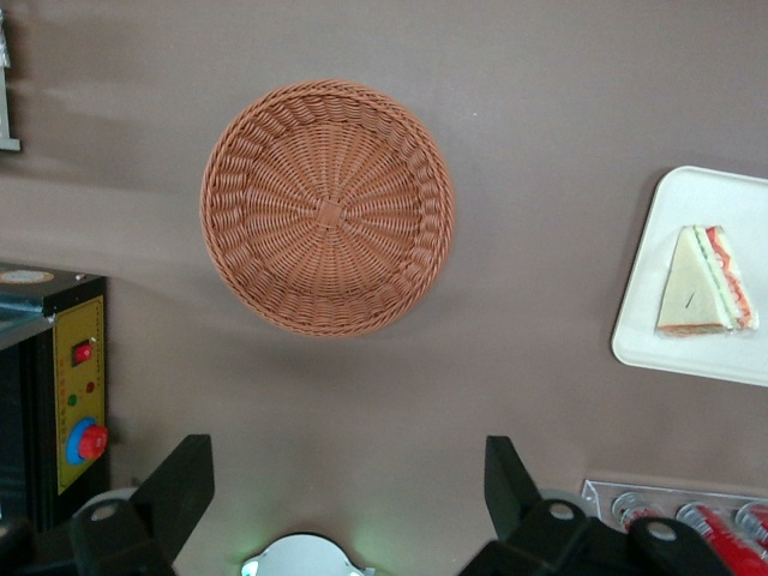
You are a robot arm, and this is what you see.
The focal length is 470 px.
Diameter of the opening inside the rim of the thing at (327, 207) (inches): 10.8
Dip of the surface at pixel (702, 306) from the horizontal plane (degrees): 88
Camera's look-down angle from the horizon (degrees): 77
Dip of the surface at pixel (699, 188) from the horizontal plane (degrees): 1
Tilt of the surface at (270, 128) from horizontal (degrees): 55
